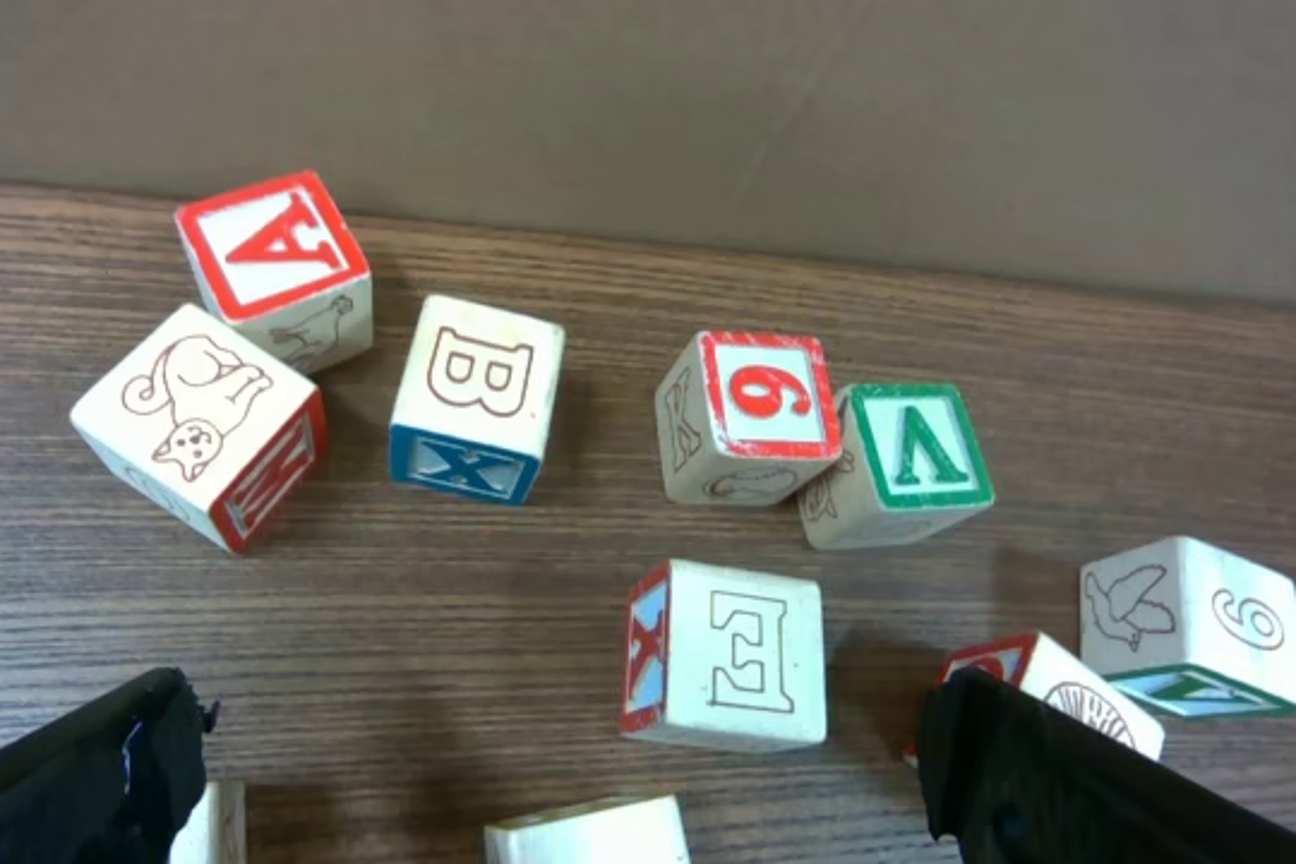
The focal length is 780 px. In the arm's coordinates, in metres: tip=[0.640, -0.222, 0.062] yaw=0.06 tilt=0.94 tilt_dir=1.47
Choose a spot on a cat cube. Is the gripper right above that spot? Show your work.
Cat cube: pixel (198, 426)
Where the gripper would land: (495, 753)
Offset right in the picture ≈ -0.059 m
Offset up in the picture ≈ 0.050 m
Picture right, in the arm's axes = (cos(yaw), sin(yaw)) = (cos(0.06), sin(0.06)) = (0.998, 0.060)
Picture up, in the arm's axes = (-sin(yaw), cos(yaw)) = (-0.060, 0.998)
Move = offset right · picture right + offset up · picture up = -0.059 · (0.998, 0.060) + 0.050 · (-0.060, 0.998) = (-0.062, 0.046) m
Target = tip + move = (0.640, -0.222) + (-0.062, 0.046) = (0.578, -0.176) m
Length of the move = √((-0.062)² + 0.046²) = 0.077 m
Lined up (within 0.02 m)? 0.077 ≥ 0.02, so no
